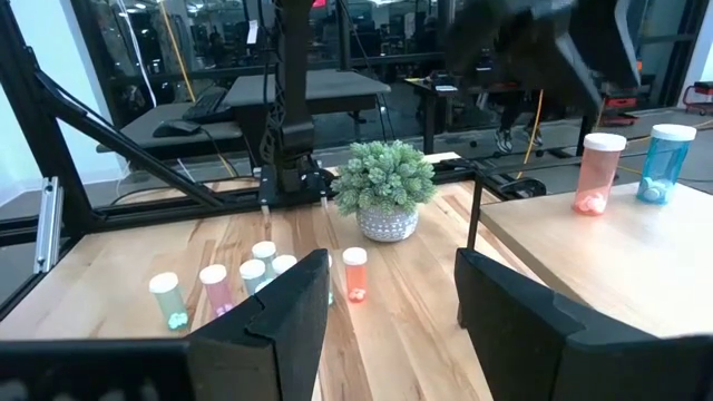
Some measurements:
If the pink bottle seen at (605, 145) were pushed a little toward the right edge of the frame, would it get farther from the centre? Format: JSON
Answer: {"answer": "yes"}
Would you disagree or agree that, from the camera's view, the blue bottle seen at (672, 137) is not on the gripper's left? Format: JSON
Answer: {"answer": "agree"}
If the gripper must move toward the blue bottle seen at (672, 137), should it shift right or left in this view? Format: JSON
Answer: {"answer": "right"}
